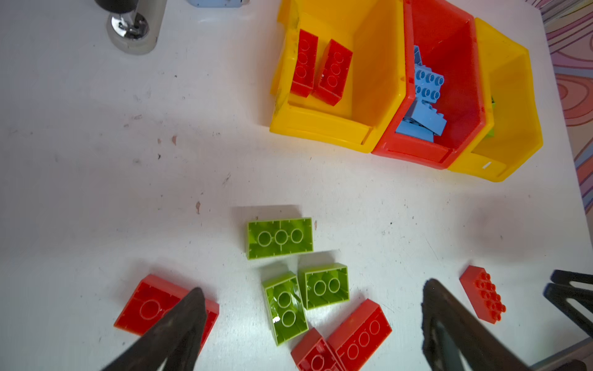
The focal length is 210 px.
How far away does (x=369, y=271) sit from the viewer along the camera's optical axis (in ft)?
0.823

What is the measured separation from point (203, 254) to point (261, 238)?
0.181 feet

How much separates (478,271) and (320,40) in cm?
37.0

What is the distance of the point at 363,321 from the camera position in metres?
0.215

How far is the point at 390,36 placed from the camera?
8.56 inches

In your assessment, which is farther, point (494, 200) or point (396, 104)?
point (494, 200)

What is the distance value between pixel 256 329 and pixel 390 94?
25.0cm

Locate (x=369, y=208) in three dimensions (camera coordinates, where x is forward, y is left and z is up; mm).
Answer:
(264, -90, -31)

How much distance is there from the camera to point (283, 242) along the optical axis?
19.9cm

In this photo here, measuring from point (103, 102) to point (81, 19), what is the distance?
7.4 centimetres

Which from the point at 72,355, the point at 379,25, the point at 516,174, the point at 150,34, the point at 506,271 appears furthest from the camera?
the point at 516,174

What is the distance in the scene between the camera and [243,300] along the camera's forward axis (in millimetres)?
199

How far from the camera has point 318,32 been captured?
0.272 meters

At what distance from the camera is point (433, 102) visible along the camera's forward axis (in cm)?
27.5

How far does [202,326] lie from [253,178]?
0.145m

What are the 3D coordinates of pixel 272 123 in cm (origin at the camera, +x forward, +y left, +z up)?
(19.8, 2.4, 5.2)

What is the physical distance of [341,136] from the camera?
0.221m

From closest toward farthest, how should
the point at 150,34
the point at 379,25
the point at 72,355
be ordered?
the point at 72,355
the point at 150,34
the point at 379,25

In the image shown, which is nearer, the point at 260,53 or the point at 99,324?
the point at 99,324

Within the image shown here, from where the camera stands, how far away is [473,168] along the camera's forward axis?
28.9cm

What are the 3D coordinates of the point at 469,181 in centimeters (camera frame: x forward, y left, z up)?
(33.8, -27.9, 0.1)

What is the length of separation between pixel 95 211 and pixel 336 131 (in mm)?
224

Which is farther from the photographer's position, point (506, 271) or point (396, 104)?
point (506, 271)
